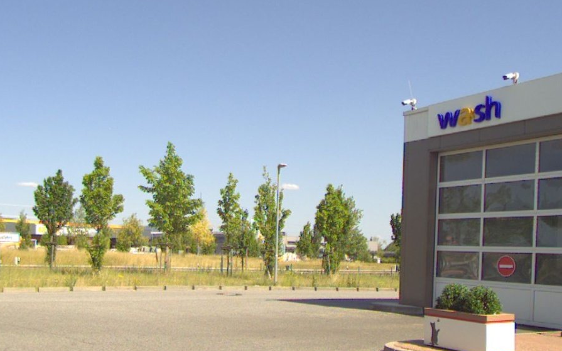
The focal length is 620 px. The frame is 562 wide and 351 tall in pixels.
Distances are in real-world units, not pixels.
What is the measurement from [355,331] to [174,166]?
2195cm

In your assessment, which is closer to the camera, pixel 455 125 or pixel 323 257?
pixel 455 125

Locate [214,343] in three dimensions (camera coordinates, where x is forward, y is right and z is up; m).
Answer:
(8.70, -0.95, -2.32)

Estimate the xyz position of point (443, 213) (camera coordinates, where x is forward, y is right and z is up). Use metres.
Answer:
(14.43, 3.53, -0.83)

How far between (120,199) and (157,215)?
4.81 meters

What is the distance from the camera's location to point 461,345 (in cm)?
808

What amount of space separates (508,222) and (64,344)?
1282 cm

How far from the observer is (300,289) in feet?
70.3

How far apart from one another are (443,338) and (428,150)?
23.0 ft

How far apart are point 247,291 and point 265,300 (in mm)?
3382

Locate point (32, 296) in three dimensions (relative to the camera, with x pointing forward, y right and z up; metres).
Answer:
(14.90, -6.33, -2.93)

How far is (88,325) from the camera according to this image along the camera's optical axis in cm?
995

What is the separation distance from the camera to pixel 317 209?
119 feet

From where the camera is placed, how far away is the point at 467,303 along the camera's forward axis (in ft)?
26.5

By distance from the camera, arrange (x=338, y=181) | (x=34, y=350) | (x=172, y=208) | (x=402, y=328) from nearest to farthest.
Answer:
(x=34, y=350), (x=402, y=328), (x=172, y=208), (x=338, y=181)

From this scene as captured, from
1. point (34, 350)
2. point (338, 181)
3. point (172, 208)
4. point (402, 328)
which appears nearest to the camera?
point (34, 350)

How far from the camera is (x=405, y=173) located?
1513 cm

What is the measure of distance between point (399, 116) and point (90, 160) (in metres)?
15.8

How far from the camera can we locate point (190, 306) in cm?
1362

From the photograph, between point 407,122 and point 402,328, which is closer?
point 402,328

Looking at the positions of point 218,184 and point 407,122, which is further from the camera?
point 218,184

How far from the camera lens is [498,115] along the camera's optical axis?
43.4ft

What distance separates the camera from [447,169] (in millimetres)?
16143
